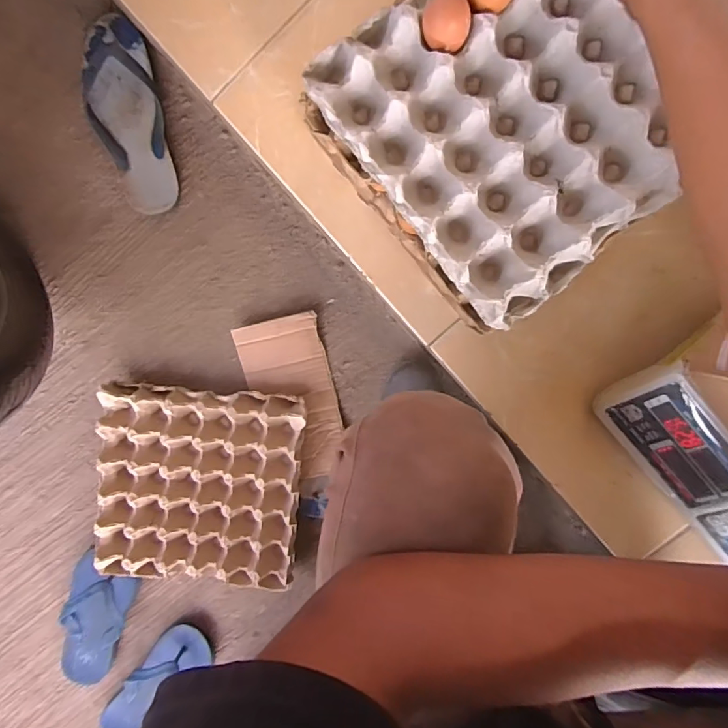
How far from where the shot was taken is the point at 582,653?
8.42 inches

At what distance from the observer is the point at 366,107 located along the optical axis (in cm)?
43.8

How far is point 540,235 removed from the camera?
1.454ft

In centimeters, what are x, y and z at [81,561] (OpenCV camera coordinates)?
(-45.4, 31.8, 75.5)

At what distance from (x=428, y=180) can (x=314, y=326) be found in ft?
1.042

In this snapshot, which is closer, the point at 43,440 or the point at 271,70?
the point at 271,70

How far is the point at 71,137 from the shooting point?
2.269ft

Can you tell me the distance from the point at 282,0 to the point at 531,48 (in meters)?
0.318

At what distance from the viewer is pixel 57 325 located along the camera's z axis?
0.734 meters

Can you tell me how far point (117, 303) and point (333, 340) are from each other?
341mm

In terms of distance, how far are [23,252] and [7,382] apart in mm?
256

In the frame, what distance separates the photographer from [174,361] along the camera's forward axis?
72.8 centimetres

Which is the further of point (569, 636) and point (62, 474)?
point (62, 474)

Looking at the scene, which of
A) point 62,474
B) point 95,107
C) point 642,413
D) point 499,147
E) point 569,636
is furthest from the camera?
point 62,474

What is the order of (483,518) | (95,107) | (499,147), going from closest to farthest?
(483,518), (499,147), (95,107)

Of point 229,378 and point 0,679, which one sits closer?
point 229,378

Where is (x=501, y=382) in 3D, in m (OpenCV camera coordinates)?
(0.176, 0.024, 0.600)

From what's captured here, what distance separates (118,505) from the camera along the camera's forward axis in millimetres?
726

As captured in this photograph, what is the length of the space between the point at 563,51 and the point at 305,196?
0.303m

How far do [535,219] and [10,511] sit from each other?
2.978 feet

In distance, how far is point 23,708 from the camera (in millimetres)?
822

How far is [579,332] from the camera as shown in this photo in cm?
58.9

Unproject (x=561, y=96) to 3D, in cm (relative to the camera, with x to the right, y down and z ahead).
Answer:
(18.1, -24.4, 43.1)
